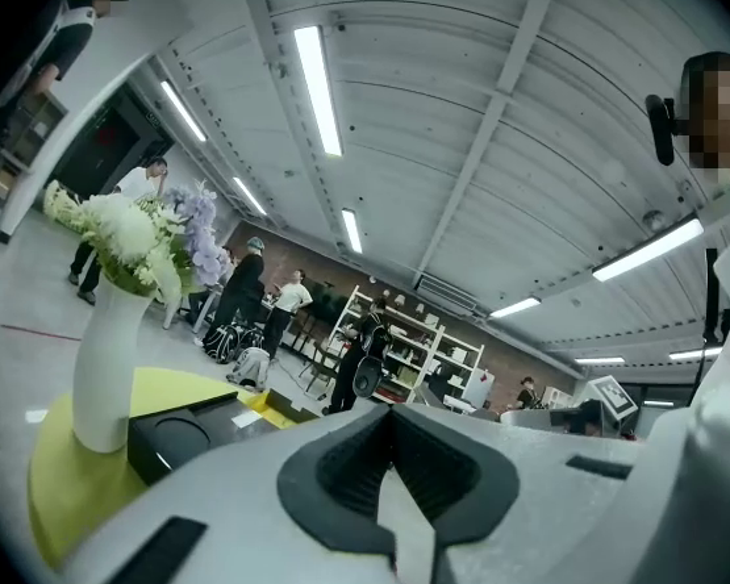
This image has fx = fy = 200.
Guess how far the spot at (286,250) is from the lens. Looks like 495.2 cm.
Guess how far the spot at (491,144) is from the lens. Looks like 134.0 cm.
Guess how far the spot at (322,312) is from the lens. Looks like 446.2 cm.
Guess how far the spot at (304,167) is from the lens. Looks like 261.2 cm.
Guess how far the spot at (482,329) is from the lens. Looks like 427.5 cm.
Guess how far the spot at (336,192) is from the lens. Looks like 326.4 cm.
